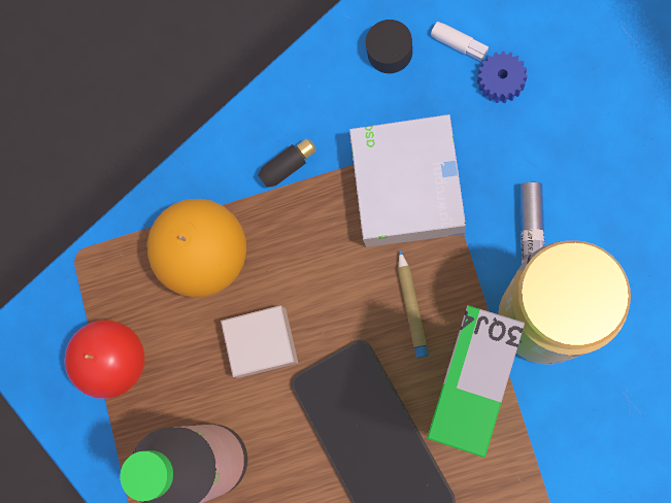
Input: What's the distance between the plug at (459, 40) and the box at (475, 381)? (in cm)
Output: 33.6
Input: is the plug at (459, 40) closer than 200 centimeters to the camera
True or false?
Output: True
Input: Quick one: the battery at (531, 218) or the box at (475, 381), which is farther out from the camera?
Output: battery
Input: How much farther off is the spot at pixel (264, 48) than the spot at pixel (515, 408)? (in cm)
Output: 108.3
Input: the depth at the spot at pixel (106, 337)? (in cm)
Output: 69.4
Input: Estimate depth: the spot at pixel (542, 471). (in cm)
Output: 69.6
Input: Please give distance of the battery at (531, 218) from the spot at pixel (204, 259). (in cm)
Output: 25.9
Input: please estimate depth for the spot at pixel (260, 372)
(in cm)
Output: 72.6
